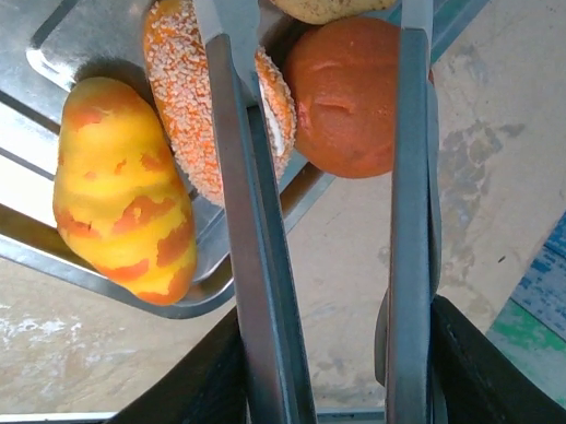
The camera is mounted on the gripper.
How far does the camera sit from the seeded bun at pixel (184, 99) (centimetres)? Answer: 18.3
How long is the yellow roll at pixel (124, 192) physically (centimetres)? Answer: 10.4
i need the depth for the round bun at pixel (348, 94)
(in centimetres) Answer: 21.5
